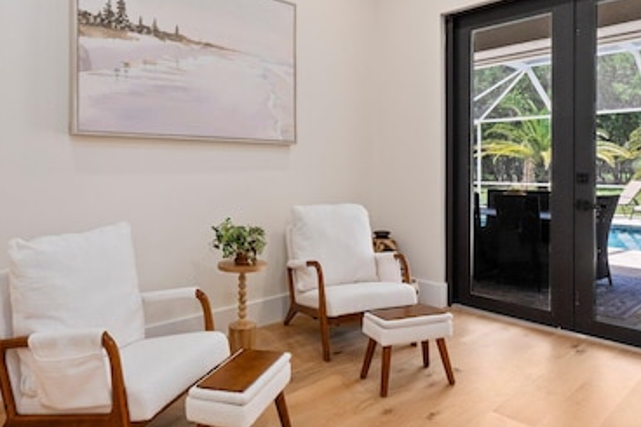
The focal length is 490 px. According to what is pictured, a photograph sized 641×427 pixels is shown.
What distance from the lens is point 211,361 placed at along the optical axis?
90.1 inches

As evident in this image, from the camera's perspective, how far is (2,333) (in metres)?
2.05

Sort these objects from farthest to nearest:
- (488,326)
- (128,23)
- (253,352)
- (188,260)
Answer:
(488,326)
(188,260)
(128,23)
(253,352)

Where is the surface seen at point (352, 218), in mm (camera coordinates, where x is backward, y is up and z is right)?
(-3785, -24, 238)

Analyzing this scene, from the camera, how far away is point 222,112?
3303 millimetres

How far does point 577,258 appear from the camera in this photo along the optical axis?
11.9ft

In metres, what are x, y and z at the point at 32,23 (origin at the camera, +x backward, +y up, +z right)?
(-2.49, 1.03, -1.56)

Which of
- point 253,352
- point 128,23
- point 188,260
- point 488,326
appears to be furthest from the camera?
point 488,326

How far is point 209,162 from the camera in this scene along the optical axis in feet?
11.0

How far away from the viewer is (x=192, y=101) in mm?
3128

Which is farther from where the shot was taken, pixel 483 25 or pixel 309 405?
pixel 483 25

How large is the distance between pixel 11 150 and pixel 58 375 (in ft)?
4.18

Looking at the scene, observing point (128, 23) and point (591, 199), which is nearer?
point (128, 23)

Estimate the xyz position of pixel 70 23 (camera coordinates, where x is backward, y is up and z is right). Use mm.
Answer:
(-2595, 1068, -1407)

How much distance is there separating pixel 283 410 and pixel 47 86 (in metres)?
2.07

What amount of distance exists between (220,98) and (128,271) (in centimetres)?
139

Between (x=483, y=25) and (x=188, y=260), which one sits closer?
(x=188, y=260)

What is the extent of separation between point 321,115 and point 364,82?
0.67 metres

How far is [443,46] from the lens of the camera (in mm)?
4091

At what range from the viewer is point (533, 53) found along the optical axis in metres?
3.71

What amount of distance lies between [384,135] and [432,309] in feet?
6.54

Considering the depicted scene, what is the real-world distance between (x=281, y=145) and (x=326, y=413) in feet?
6.49

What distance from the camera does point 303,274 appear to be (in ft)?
11.5
